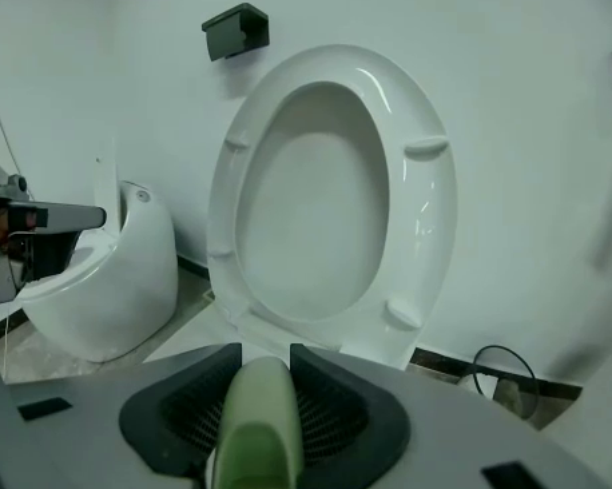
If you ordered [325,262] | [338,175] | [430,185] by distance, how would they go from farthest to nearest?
[325,262] > [338,175] > [430,185]

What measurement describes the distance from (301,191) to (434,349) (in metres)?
0.737

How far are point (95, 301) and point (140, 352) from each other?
0.323 m

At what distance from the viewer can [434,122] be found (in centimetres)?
18.3

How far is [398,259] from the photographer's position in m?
0.215

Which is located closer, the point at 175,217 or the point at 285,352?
the point at 285,352

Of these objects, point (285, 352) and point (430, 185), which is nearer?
point (430, 185)

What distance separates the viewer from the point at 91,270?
1.279ft

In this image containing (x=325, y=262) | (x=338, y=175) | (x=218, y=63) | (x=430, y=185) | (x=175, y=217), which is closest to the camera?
(x=430, y=185)

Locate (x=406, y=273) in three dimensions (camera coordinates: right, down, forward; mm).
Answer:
(111, 31, 217)

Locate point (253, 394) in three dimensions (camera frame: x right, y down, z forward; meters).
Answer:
(-0.021, 0.068, 0.076)

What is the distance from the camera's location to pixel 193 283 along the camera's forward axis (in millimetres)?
987

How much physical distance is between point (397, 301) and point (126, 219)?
74.1cm

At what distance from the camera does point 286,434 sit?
0.061 metres

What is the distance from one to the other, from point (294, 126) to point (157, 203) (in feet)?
2.023

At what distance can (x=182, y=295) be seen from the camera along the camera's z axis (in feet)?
2.969

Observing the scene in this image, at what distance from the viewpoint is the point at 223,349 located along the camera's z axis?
91 millimetres

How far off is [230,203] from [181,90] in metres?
0.731

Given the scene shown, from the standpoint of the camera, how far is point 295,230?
12.45 inches

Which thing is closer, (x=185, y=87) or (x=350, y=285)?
(x=350, y=285)

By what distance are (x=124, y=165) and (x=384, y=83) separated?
1.476 m

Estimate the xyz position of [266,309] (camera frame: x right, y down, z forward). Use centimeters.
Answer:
(-5.8, 9.9, 29.4)

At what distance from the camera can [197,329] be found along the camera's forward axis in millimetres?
333
